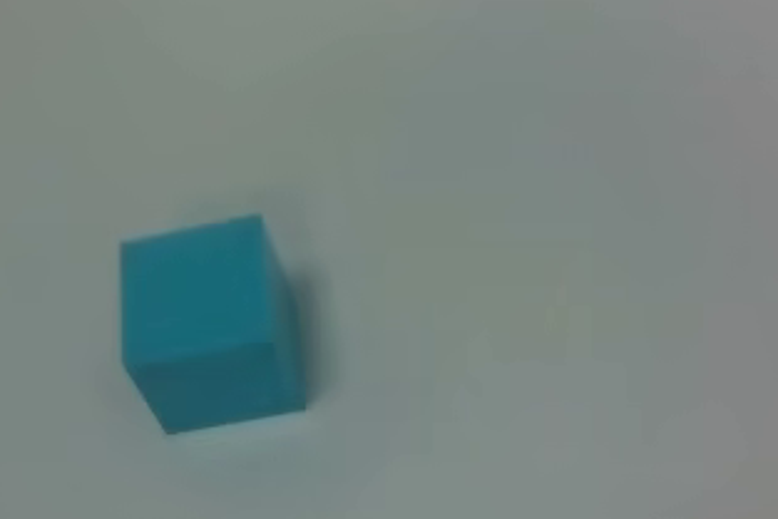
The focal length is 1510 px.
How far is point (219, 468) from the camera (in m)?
0.392
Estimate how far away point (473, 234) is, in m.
0.414
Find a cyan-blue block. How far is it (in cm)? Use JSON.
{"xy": [212, 351], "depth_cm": 36.3}
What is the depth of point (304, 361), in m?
0.403
